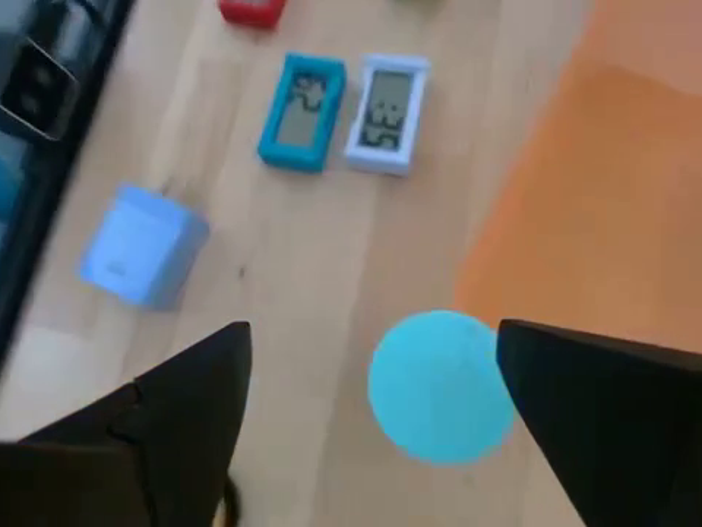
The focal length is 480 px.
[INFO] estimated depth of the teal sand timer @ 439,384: 14.2 cm
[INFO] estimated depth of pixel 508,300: 23.9 cm
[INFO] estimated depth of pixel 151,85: 29.2 cm
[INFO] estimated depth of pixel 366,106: 25.8 cm
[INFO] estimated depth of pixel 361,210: 25.7 cm
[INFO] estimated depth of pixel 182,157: 27.8 cm
